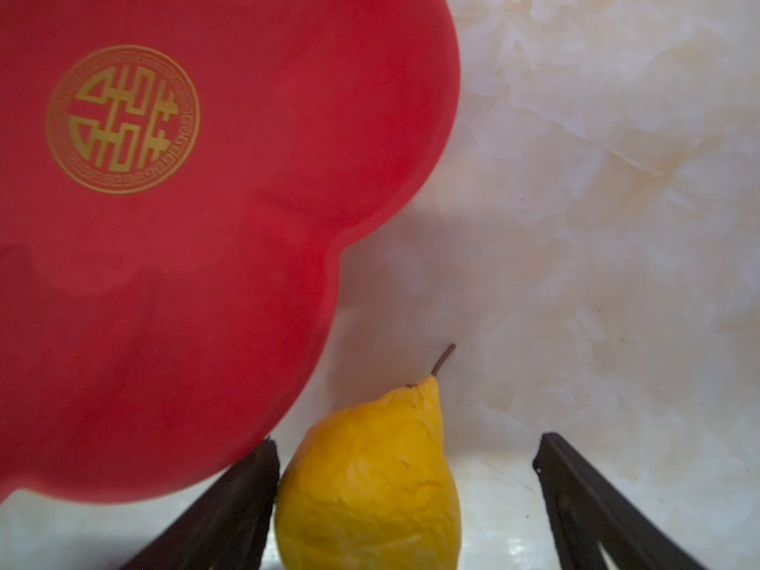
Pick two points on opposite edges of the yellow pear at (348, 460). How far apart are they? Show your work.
Physical size ≈ 4.1 cm
Edges: (289, 463), (445, 457)
Size in the image = √((445 - 289)² + (463 - 457)²) = 156 px
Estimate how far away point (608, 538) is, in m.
0.070
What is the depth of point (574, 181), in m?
0.141
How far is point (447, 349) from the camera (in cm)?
13.1
